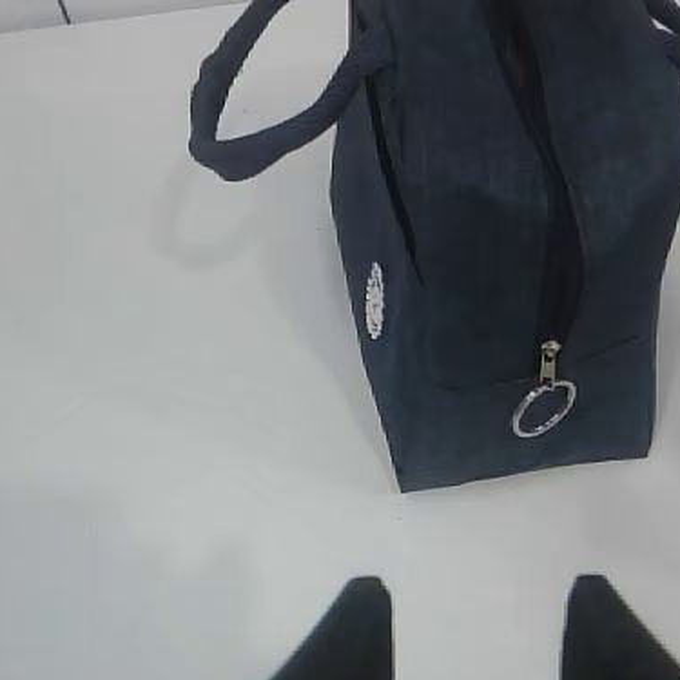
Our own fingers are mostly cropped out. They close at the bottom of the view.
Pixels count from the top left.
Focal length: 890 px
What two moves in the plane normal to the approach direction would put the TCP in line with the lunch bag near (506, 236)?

1.2 cm to the right, 2.1 cm up

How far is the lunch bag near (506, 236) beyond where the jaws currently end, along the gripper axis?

20.5 cm

